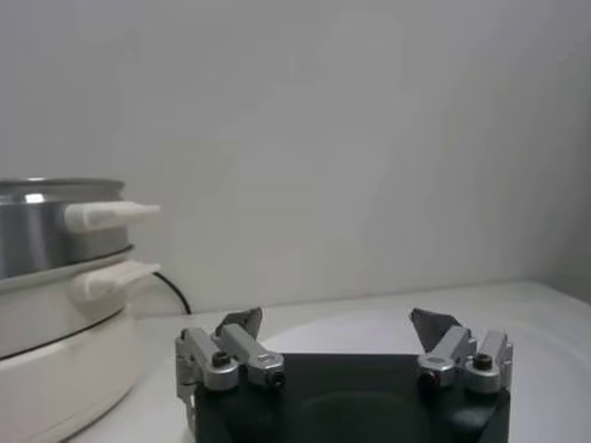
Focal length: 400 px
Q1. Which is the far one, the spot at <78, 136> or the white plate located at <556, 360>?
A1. The spot at <78, 136>

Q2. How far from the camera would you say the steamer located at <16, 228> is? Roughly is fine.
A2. 12 in

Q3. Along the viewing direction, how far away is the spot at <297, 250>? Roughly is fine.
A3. 27 in

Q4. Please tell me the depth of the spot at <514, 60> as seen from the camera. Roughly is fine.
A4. 25 in

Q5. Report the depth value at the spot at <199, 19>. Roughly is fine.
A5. 27 in

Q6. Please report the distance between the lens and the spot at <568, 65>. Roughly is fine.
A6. 25 in

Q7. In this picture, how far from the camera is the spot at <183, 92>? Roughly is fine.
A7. 27 in

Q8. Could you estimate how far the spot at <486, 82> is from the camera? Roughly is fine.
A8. 26 in

